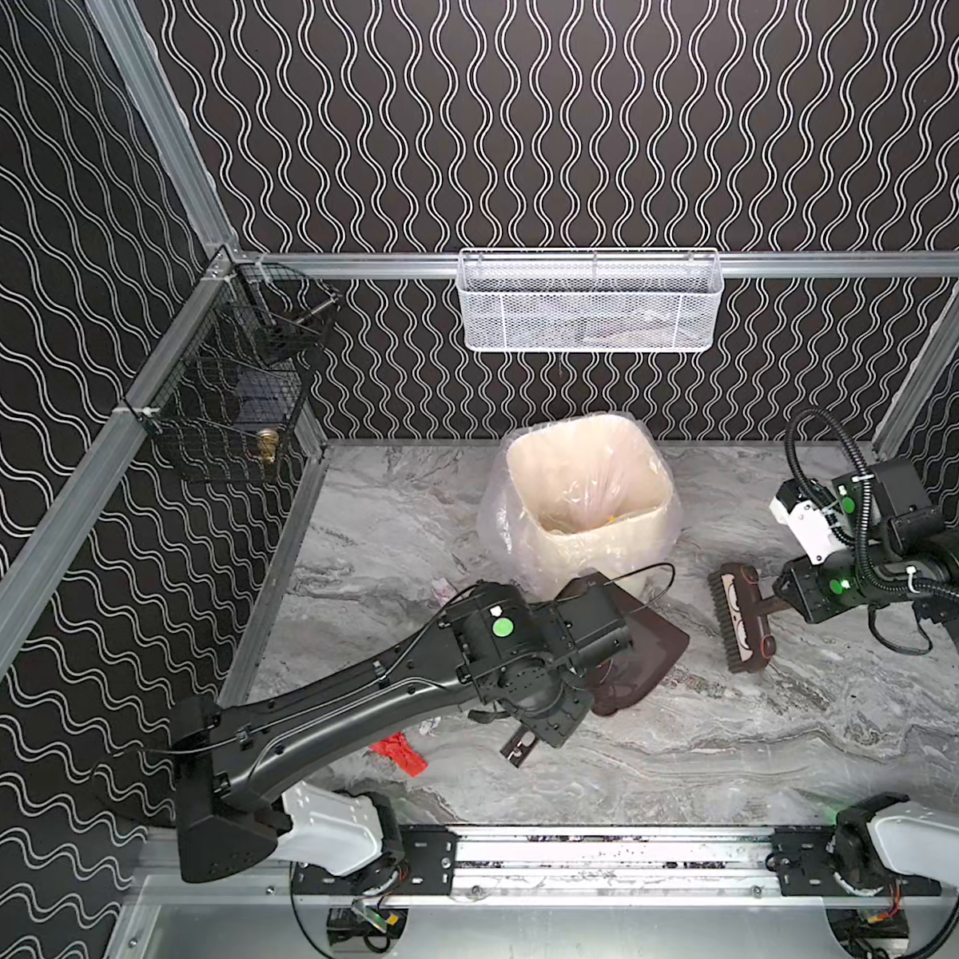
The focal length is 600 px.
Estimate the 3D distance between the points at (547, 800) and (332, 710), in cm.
49.1
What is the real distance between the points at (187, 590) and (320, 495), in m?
0.33
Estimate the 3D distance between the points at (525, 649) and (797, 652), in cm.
65.1
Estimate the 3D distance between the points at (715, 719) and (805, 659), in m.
0.18
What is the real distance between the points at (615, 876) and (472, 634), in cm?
49.4
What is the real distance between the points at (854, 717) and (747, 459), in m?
0.52
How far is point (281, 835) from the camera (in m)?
0.48
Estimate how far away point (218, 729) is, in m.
0.41
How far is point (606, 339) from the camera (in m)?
0.91
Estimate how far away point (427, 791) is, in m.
0.82
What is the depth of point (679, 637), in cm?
73.1
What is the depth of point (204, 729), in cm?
41.4
